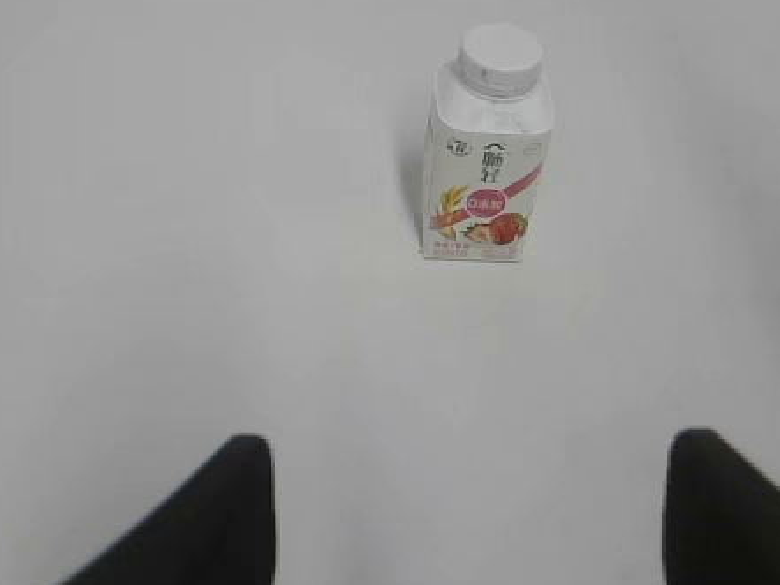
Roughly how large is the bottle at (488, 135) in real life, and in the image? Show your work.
Real span ~ 12.4 cm
Edge pixels: (471, 259), (504, 25)
Span in pixels = sqrt((504 - 471)**2 + (259 - 25)**2) = 236 px
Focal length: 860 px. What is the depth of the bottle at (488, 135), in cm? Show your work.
Depth = focal length * real span / span in pixels = 860 * 12.4 / 236 = 45.2 cm
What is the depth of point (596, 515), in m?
0.377
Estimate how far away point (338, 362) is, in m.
0.417
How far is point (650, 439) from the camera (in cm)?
40.3
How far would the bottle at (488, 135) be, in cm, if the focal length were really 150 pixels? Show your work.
Depth = focal length * real span / span in pixels = 150 * 12.4 / 236 = 7.9 cm
